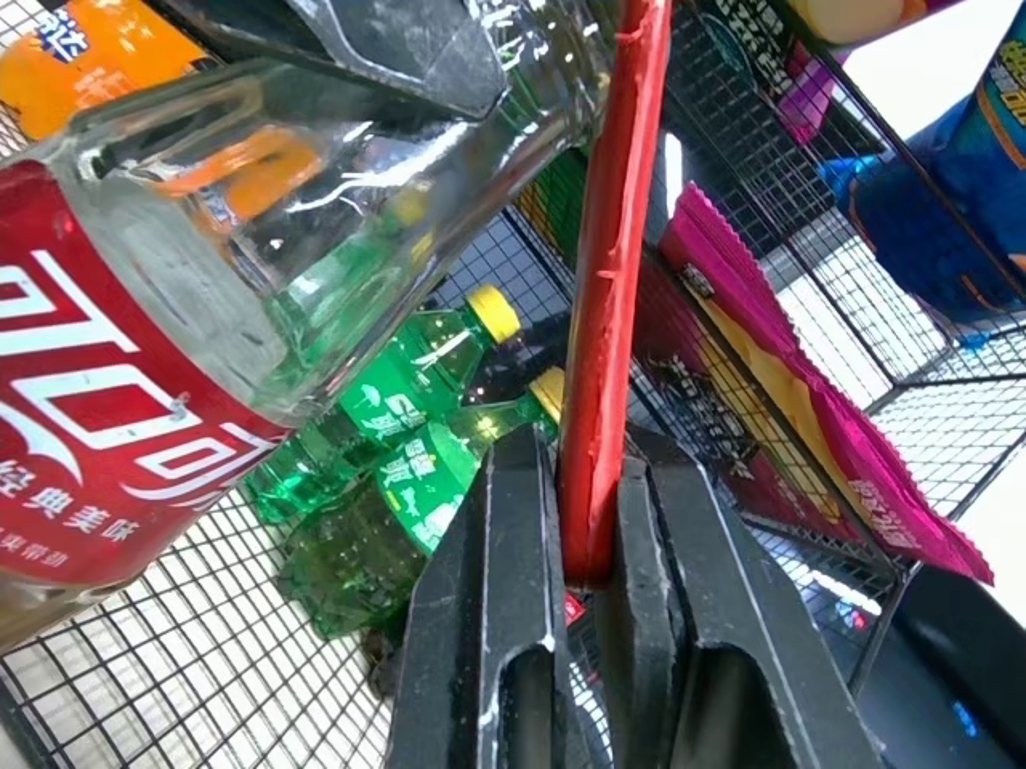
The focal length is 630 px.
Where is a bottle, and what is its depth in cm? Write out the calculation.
Position in the image: (361, 551)
Edge pixels: (308, 611), (551, 368)
Span in pixels = √((551 - 308)² + (611 - 368)²) = 344 px
Real span ≈ 15.4 cm
Distance from the camera = focal length · real span / span in pixels = 630 · 15.4 / 344 = 28.2 cm
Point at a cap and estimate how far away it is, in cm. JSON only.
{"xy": [504, 327], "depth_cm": 32.5}
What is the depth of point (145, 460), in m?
0.087
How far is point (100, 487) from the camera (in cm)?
8.6
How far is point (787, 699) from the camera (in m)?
0.055
